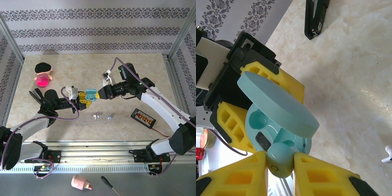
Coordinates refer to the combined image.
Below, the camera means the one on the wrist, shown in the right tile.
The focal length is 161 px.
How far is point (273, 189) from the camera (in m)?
0.439
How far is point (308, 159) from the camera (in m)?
0.080
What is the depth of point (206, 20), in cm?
57.1
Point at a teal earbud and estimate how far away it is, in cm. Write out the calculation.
Position in the image: (281, 160)
Edges: (280, 142), (280, 177)
Apparent size = 177 − 142 = 35 px
Physical size ≈ 1.9 cm
Depth = focal length × physical size / apparent size = 161 × 1.9 / 35 = 8.7 cm
